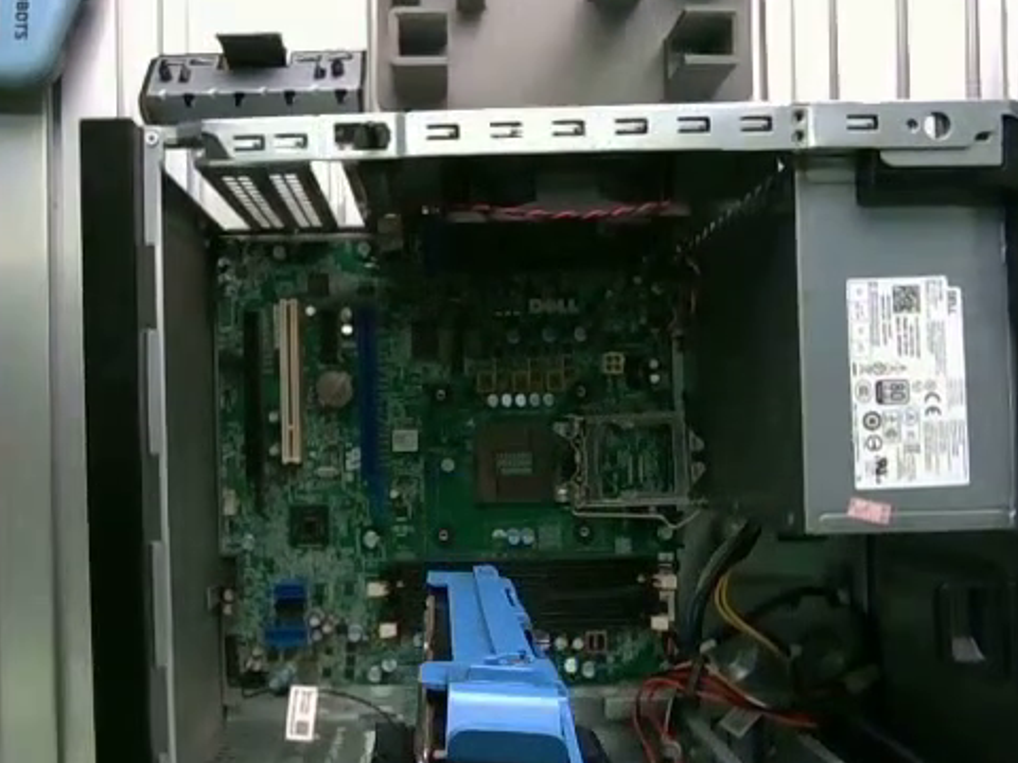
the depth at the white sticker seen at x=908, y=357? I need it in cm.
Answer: The white sticker seen at x=908, y=357 sits about 30.7 cm away.
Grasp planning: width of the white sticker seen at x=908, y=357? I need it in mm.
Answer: Something like 43 mm.
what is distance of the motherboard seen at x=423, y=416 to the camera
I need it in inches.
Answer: About 17.6 in.
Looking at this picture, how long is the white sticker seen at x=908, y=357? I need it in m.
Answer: around 0.077 m
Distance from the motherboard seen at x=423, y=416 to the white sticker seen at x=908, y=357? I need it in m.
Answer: About 0.230 m.
